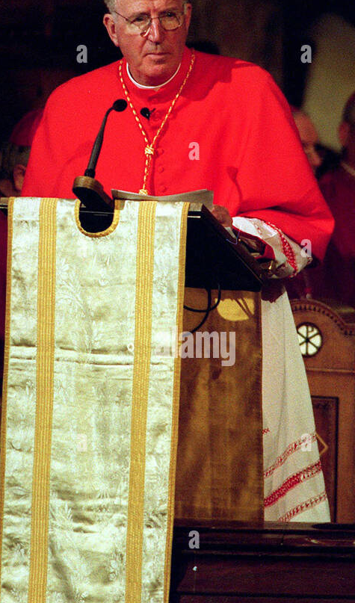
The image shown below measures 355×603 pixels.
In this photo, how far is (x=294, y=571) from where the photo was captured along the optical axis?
21.7 feet

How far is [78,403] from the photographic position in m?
6.25

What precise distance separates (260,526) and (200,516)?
303mm

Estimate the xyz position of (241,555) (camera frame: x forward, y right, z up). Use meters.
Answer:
(6.57, 0.17, -0.67)

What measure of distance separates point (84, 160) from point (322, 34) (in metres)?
3.74

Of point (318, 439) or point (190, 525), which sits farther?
point (318, 439)

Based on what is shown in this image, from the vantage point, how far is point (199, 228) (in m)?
6.16

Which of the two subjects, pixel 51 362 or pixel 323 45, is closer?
pixel 51 362

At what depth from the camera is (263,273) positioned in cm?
693

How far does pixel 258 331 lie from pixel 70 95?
1.32 m

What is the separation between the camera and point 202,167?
7641mm

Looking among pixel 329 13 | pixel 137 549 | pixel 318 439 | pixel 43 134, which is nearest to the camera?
pixel 137 549

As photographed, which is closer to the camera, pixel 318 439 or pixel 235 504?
pixel 235 504

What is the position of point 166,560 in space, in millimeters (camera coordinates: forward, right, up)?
(6163, -28, -639)

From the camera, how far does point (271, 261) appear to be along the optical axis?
22.8 feet

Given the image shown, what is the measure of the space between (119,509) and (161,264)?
61 centimetres

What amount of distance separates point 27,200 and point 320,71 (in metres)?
5.17

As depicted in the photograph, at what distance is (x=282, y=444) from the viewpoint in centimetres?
752

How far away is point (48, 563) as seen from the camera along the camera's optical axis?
625 centimetres

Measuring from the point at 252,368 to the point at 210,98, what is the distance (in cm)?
117

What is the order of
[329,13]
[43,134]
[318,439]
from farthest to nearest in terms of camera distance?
[329,13] → [318,439] → [43,134]

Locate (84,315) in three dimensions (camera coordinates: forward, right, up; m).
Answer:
(6.27, -0.23, -0.04)

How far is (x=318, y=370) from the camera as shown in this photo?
970 cm
